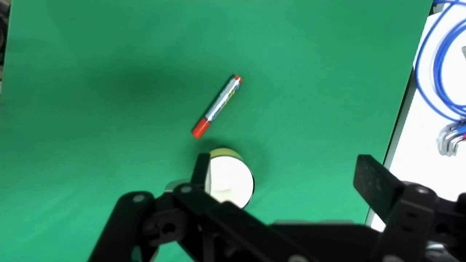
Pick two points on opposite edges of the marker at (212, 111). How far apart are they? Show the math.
Real size ≈ 12.9 cm
Edges: (194, 136), (239, 77)
Apparent size = √((239 - 194)² + (136 - 77)²) = 74 px
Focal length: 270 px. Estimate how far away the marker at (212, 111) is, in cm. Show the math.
Distance from the camera = focal length × real size / apparent size = 270 × 12.9 / 74 = 47.1 cm
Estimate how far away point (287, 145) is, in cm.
49.7
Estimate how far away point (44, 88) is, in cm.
44.9
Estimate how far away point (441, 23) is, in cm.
49.3
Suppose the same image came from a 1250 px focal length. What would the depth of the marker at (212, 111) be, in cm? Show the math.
Distance from the camera = focal length × real size / apparent size = 1250 × 12.9 / 74 = 217.9 cm
